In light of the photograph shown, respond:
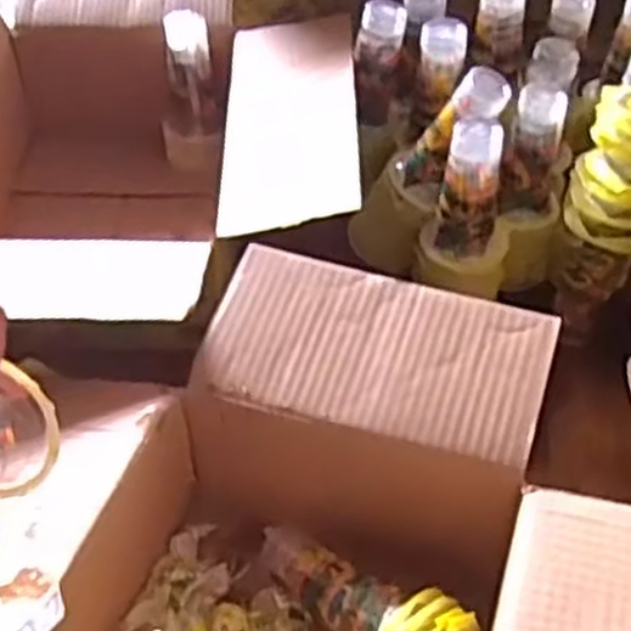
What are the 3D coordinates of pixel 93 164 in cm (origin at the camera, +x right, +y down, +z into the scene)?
(-23.5, -15.9, 97.3)

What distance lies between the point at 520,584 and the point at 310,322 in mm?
219

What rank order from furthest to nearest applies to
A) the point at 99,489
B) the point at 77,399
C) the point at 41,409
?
1. the point at 77,399
2. the point at 99,489
3. the point at 41,409

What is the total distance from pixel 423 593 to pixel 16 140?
0.638m

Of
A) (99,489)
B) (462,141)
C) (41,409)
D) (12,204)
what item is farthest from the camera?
(12,204)

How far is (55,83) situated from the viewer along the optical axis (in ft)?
3.125

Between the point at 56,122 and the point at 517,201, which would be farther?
the point at 56,122

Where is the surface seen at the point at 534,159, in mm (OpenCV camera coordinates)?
(186, -133, 778)

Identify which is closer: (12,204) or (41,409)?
(41,409)

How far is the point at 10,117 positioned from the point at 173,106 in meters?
0.165

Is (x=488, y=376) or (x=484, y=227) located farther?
(x=484, y=227)

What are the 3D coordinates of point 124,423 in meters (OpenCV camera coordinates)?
(-0.123, 0.070, 0.599)

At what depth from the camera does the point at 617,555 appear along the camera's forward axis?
1.719ft

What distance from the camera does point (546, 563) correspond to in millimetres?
525

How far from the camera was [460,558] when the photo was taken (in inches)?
23.57

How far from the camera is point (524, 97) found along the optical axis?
0.758 metres

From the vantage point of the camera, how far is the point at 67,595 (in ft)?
1.693

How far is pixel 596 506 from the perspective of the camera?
549 mm

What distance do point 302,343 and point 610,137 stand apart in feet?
0.954

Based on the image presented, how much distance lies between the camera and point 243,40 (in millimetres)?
944

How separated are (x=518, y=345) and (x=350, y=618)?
204mm

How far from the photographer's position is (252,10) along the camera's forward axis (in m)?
1.049

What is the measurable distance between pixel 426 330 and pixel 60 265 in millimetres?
274
